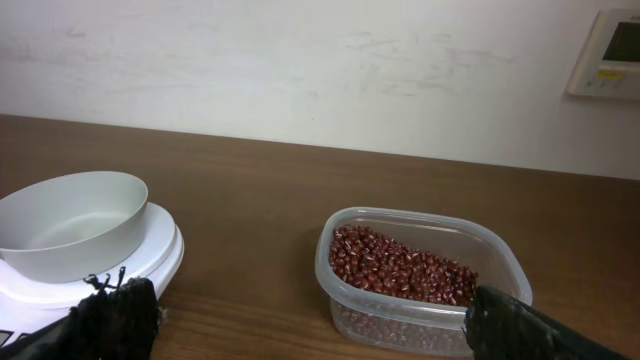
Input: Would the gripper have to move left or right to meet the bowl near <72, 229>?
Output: left
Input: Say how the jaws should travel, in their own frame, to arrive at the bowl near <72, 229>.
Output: left 24.1 cm, down 10.5 cm and forward 19.3 cm
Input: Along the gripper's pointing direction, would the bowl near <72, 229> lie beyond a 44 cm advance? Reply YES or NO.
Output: NO
